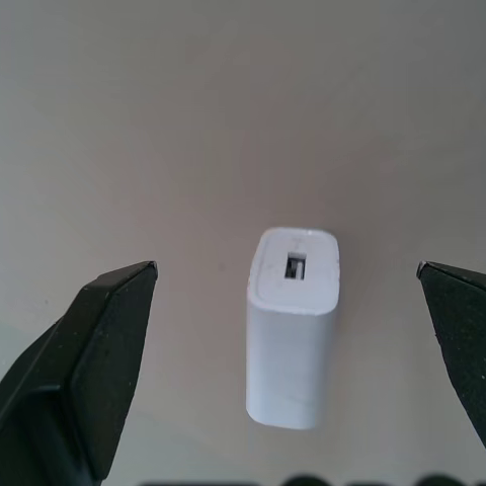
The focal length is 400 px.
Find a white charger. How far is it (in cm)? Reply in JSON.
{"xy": [292, 323], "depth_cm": 10.1}
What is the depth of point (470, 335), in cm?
8.1
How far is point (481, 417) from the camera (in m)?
0.077
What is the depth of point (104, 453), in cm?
7.0
